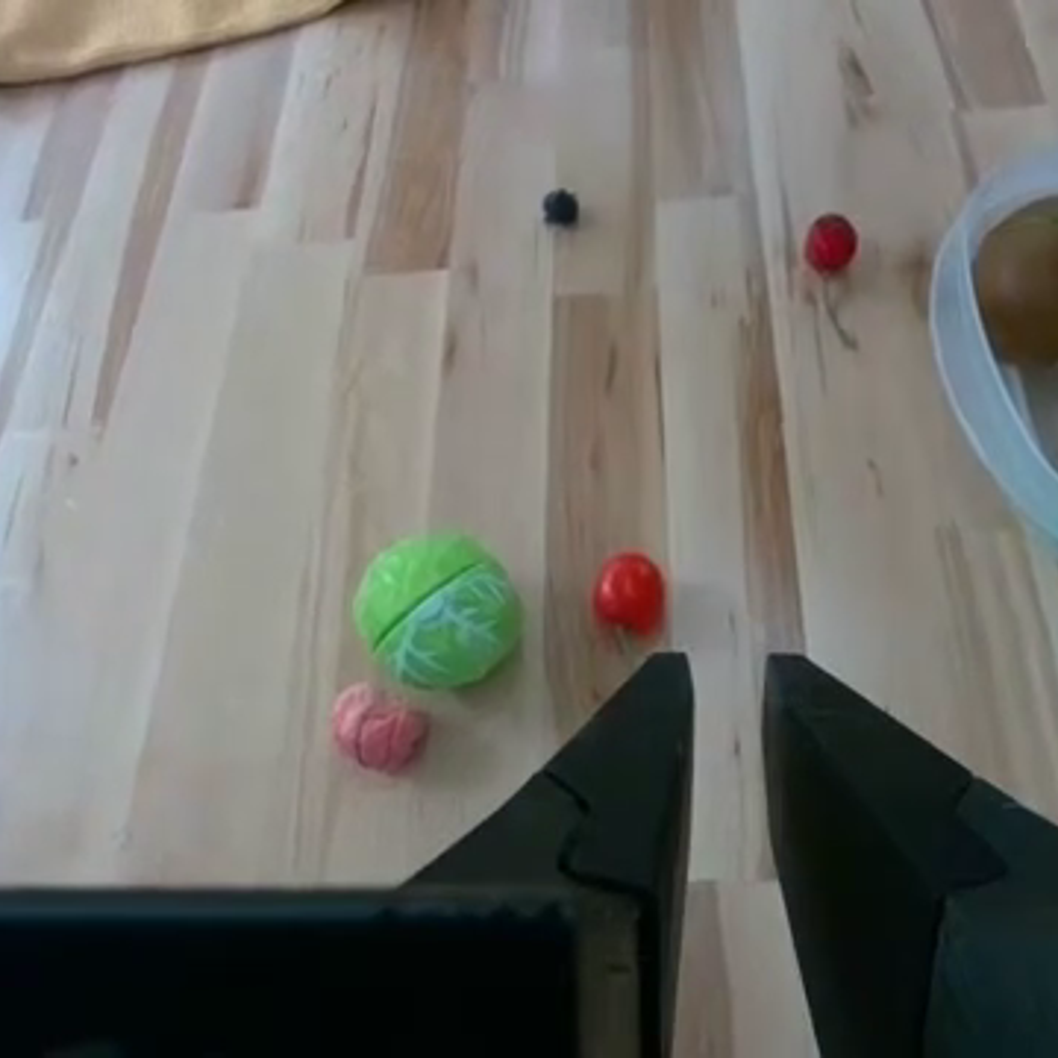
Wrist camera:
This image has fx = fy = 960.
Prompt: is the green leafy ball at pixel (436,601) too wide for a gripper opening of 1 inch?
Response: Yes

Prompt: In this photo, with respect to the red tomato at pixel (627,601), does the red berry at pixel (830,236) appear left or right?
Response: Right

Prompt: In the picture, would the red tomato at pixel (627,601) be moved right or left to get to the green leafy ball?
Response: Left

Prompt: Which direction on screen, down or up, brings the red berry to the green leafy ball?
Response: Down

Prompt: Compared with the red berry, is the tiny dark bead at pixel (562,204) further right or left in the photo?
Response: Left

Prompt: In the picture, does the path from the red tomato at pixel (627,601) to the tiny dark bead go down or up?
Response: Up

